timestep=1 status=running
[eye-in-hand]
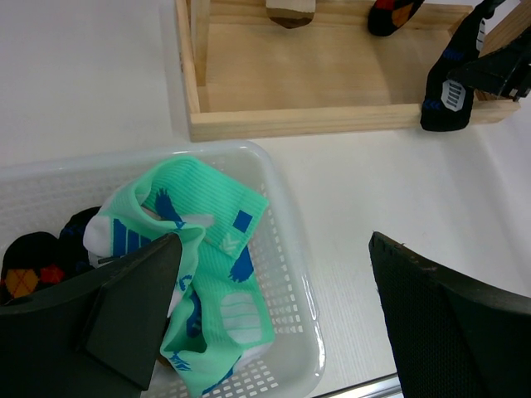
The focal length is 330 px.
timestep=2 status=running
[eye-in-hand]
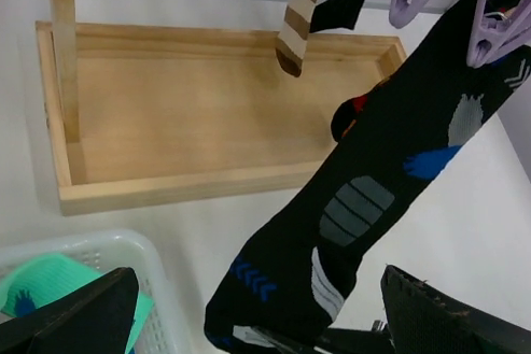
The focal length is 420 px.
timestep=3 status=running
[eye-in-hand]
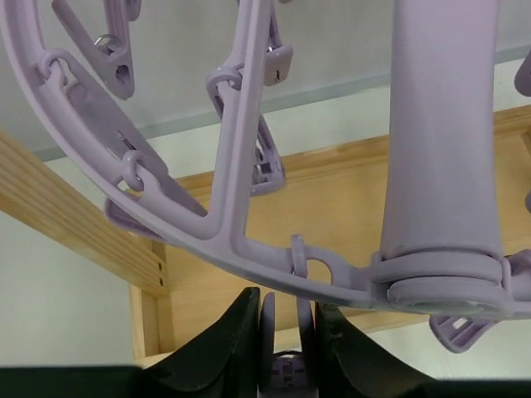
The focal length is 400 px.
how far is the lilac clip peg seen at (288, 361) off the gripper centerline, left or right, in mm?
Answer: Right by 1 millimeter.
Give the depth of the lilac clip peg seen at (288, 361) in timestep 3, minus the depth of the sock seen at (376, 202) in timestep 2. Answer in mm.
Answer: -180 millimeters.
